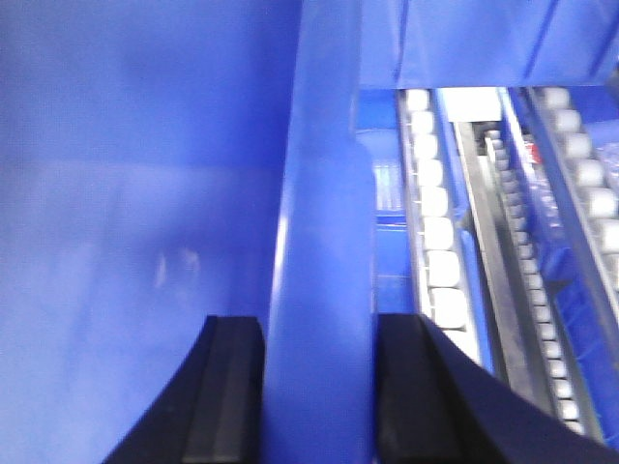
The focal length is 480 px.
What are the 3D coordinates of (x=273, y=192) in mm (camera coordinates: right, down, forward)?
(-24, -16, 312)

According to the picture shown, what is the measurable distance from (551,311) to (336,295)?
97.0cm

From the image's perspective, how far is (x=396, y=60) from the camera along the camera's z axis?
51.4 centimetres

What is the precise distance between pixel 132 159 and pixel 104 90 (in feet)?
0.207

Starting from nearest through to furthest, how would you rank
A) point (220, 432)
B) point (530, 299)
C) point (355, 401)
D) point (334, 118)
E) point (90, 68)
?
point (220, 432), point (355, 401), point (334, 118), point (90, 68), point (530, 299)

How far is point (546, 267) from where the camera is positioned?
0.977 meters

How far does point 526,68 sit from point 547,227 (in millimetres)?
529

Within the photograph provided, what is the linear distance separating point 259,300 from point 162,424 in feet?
0.655

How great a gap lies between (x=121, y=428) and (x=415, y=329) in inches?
7.87

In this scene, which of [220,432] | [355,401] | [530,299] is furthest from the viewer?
[530,299]

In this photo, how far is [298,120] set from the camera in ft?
0.464

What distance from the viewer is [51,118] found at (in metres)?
0.283

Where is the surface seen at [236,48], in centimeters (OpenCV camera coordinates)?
(-3.4, -7.9, 22.5)

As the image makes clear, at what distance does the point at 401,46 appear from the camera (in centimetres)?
49.6

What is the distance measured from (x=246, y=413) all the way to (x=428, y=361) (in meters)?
0.038

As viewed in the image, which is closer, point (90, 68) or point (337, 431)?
point (337, 431)

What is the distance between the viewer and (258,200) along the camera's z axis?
30.8cm

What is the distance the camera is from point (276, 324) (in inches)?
4.10

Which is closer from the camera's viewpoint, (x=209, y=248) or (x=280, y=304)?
(x=280, y=304)

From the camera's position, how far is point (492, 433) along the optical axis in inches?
2.70

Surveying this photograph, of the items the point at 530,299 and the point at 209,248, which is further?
the point at 530,299

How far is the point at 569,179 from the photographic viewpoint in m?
0.470

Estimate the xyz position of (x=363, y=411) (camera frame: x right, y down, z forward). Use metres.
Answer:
(0.011, 0.039, 0.097)
